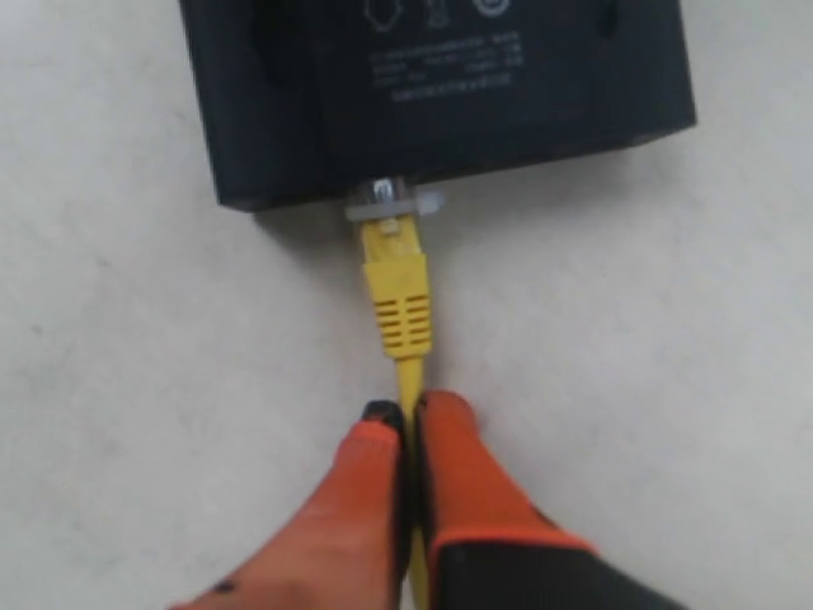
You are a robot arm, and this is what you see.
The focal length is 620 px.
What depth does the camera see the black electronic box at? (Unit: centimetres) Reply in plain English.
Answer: The depth is 10 cm.
